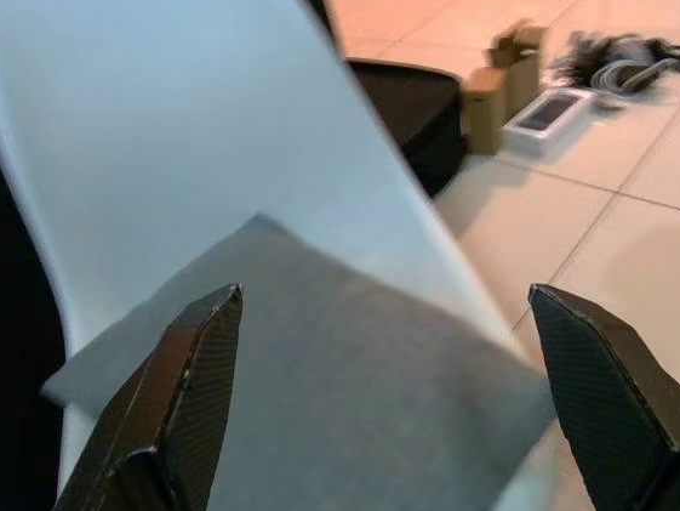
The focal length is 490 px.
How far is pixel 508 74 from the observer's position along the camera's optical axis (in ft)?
3.11

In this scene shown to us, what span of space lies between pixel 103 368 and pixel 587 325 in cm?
38.2

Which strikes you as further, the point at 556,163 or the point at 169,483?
the point at 556,163

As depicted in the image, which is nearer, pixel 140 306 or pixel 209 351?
pixel 209 351

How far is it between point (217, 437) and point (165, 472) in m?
0.02

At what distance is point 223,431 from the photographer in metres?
0.09

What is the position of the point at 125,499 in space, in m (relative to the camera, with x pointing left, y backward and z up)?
(0.029, -0.067, -0.033)

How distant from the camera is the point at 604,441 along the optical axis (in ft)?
0.27

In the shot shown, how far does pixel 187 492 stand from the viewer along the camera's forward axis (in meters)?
0.08

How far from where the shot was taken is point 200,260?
46.5 cm

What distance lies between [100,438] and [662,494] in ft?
0.26

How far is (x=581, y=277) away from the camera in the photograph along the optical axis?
81.6 centimetres

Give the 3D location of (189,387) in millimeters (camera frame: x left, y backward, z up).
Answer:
(24, -79, -21)

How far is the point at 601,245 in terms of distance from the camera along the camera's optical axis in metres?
0.84

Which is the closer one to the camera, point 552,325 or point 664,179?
point 552,325

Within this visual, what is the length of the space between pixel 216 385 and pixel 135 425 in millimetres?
19

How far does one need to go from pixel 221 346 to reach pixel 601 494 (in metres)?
0.07

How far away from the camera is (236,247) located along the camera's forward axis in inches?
18.57

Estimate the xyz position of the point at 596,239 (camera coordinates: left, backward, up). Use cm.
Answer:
(-44.9, -85.0, 2.8)

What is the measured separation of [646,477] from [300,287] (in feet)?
1.24

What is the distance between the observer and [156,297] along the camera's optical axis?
44.4 centimetres

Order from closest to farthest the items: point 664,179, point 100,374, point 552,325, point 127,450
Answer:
point 127,450, point 552,325, point 100,374, point 664,179

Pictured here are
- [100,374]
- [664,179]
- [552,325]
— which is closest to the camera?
[552,325]
